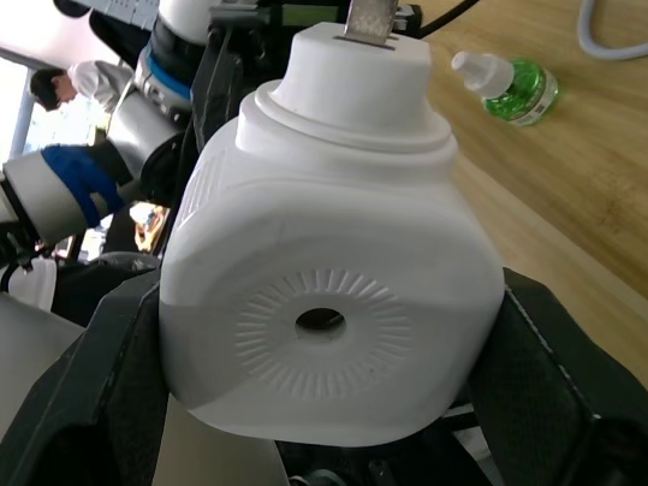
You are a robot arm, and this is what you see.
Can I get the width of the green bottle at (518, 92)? 4.1 centimetres
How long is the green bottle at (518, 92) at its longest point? 8.2 centimetres
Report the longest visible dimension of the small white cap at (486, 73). 4.6 centimetres
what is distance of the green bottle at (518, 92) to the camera 33.9 centimetres
